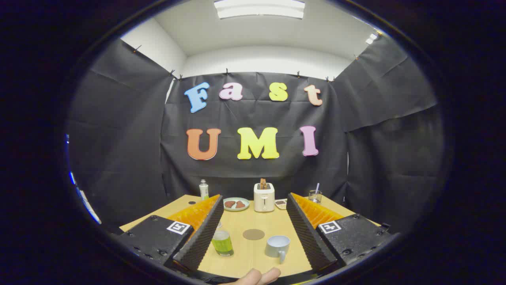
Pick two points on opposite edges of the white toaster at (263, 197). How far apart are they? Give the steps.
Actual size ≈ 11.8 cm
Opposite edges: (253, 197), (274, 197)
Apparent size = 274 - 253 = 21 px
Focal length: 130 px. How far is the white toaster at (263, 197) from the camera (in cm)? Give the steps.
Distance from the camera = focal length · actual size / apparent size = 130 · 11.8 / 21 = 73.0 cm
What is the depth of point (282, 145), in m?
1.057
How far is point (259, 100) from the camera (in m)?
1.122
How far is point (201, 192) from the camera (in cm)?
73.5
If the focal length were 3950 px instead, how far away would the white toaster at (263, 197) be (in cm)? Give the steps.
Distance from the camera = focal length · actual size / apparent size = 3950 · 11.8 / 21 = 2219.5 cm
